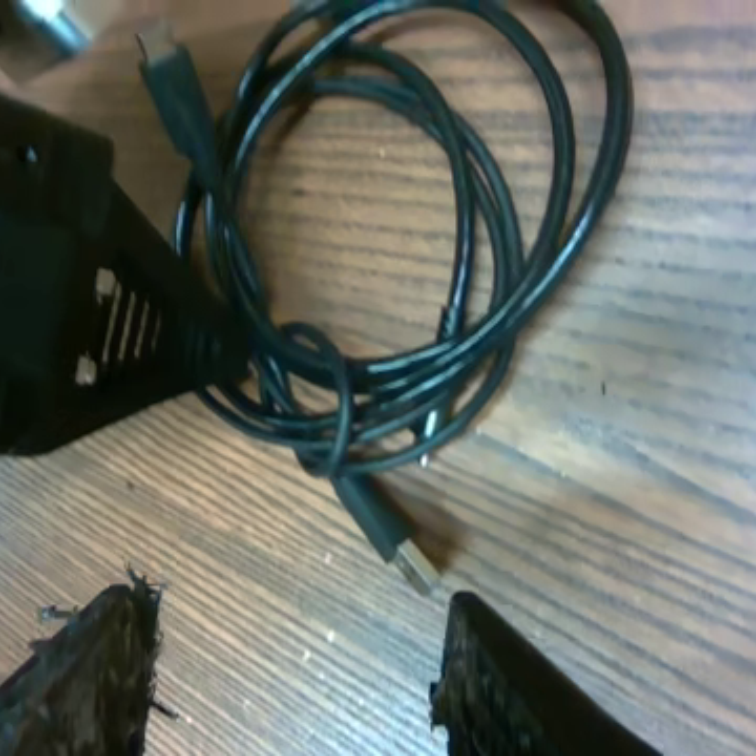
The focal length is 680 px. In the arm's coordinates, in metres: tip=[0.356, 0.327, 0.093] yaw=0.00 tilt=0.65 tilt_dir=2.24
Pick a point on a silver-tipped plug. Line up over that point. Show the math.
Silver-tipped plug: at (389, 532)
Going straight down, the gripper lands at: (465, 526)
Gap right in the picture: about -0.019 m
Gap up in the picture: about -0.002 m
Picture right, in the arm's axes = (cos(yaw), sin(yaw)) = (cos(0.00), sin(0.00)) = (1.000, 0.000)
Picture up, in the arm's axes = (-sin(yaw), cos(yaw)) = (0.000, 1.000)
Move = gap right * picture right + gap up * picture up = -0.019 * (1.000, 0.000) + (-0.002) * (0.000, 1.000) = (-0.019, -0.002) m
New position = tip + move = (0.356, 0.327) + (-0.019, -0.002) = (0.337, 0.325) m
Distance to move = sqrt((-0.019)^2 + (-0.002)^2) = 0.019 m
Lined up before moving (within 0.02 m)? 0.019 < 0.02, so yes
